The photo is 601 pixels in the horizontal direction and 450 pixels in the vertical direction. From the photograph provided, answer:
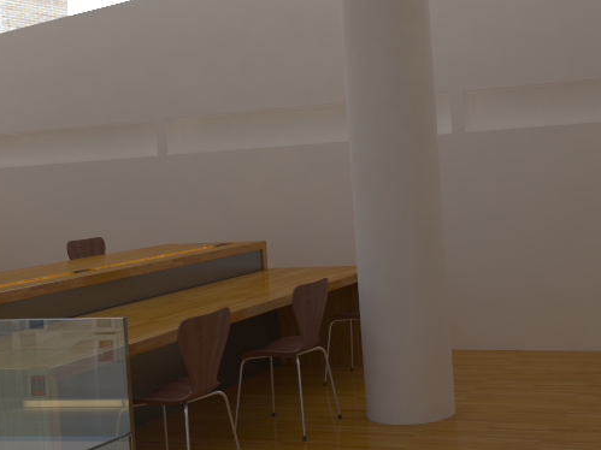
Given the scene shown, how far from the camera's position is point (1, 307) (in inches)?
180

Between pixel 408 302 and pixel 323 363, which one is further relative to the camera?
pixel 323 363

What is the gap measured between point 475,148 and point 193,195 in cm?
208

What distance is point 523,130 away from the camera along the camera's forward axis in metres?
6.54

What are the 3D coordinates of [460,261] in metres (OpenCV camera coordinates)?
(1.02, 0.23, 6.78)

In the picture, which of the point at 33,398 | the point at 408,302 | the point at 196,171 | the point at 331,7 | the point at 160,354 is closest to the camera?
the point at 33,398

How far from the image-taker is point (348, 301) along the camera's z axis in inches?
258

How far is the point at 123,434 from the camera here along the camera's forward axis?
349 cm

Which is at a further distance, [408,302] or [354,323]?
[354,323]

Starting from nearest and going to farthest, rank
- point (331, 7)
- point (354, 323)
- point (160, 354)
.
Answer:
point (160, 354) → point (354, 323) → point (331, 7)

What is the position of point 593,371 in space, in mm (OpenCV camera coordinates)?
(1612, 805, 5871)

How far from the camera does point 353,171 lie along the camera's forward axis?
5065 mm

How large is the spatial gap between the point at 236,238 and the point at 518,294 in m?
2.01

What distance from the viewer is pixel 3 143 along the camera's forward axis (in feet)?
28.0

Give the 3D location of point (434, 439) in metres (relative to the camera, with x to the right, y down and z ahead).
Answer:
(0.58, 0.93, 4.68)

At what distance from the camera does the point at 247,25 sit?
7294 millimetres

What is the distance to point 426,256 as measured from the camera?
16.3 ft

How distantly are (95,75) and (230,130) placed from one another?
3.62 feet

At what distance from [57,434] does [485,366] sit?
10.6ft

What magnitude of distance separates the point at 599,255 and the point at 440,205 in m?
1.79

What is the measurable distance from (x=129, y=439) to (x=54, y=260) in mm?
4860

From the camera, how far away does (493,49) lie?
658cm

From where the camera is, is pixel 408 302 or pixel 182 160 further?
pixel 182 160
